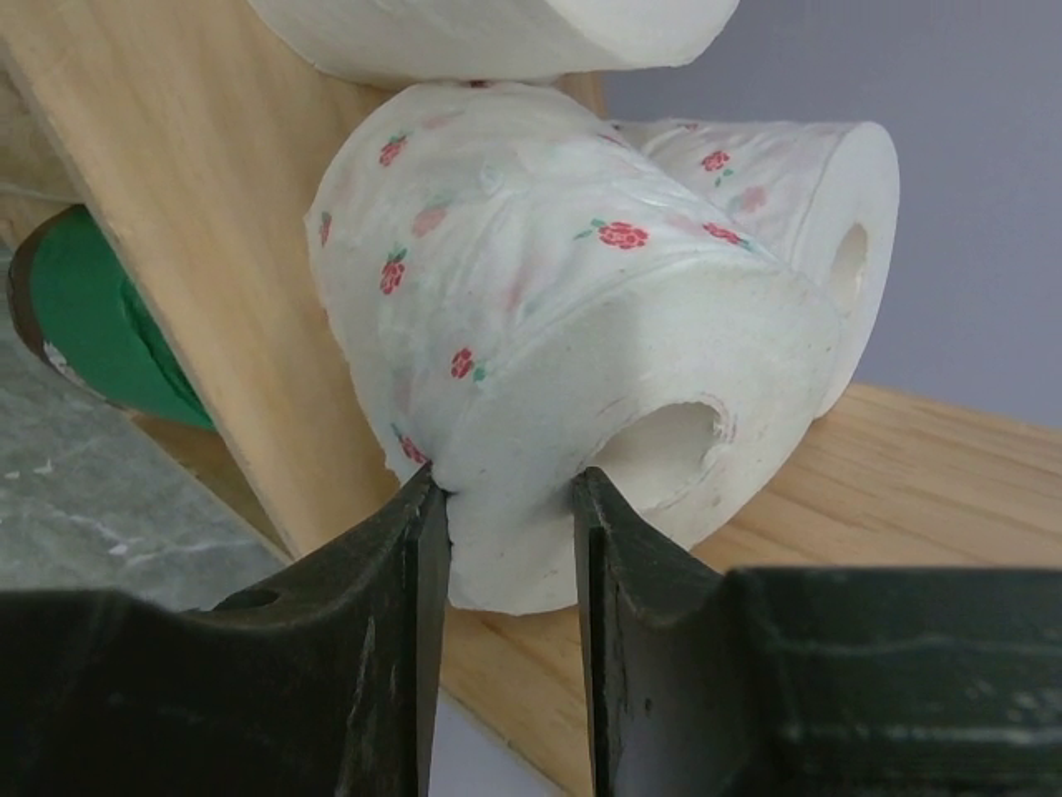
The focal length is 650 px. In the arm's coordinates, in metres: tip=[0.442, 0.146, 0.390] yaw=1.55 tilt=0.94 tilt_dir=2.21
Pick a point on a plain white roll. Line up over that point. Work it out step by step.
Plain white roll: at (385, 42)
Where the gripper would land: (530, 467)
Error right in the image ≈ 0.012 m (as if seen from straight overhead; perspective puts the point's pixel left of the landing spot)
Error up in the image ≈ 0.093 m
Image right, in the arm's axes = (cos(yaw), sin(yaw)) = (cos(1.55), sin(1.55)) = (0.021, 1.000)
Image up, in the arm's axes = (-sin(yaw), cos(yaw)) = (-1.000, 0.021)
Move = error right × image right + error up × image up = 0.012 × (0.021, 1.000) + 0.093 × (-1.000, 0.021) = (-0.093, 0.014) m
Goal = tip + move = (0.442, 0.146) + (-0.093, 0.014) = (0.349, 0.160) m
Distance to move = √((-0.093)² + 0.014²) = 0.094 m
Lined up already (within 0.02 m)? 0.094 ≥ 0.02, so no
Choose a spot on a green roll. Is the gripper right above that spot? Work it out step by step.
Green roll: at (78, 314)
Where the gripper would land: (530, 467)
Error right in the image ≈ -0.034 m
Error up in the image ≈ 0.002 m
Image right, in the arm's axes = (cos(yaw), sin(yaw)) = (cos(1.55), sin(1.55)) = (0.021, 1.000)
Image up, in the arm's axes = (-sin(yaw), cos(yaw)) = (-1.000, 0.021)
Move = error right × image right + error up × image up = -0.034 × (0.021, 1.000) + 0.002 × (-1.000, 0.021) = (-0.003, -0.034) m
Goal = tip + move = (0.442, 0.146) + (-0.003, -0.034) = (0.439, 0.112) m
Distance to move = √((-0.003)² + (-0.034)²) = 0.034 m
Lined up (within 0.02 m)? 0.034 ≥ 0.02, so no
